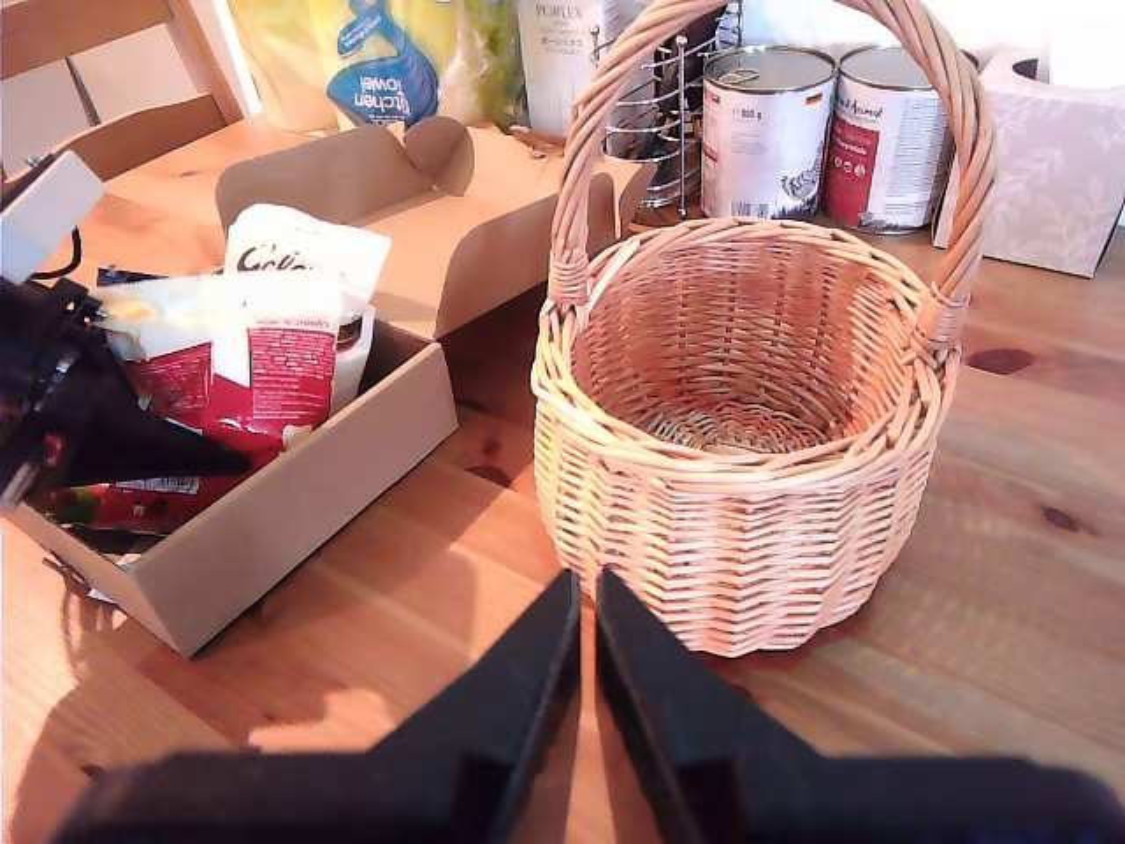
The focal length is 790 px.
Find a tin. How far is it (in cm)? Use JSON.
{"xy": [769, 132], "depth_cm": 60.4}
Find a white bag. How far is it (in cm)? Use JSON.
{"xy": [303, 252], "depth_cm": 48.9}
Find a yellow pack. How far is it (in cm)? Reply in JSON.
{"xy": [391, 65], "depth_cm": 78.2}
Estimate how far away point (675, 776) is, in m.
0.07
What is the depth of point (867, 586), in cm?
34.8
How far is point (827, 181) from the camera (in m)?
0.65
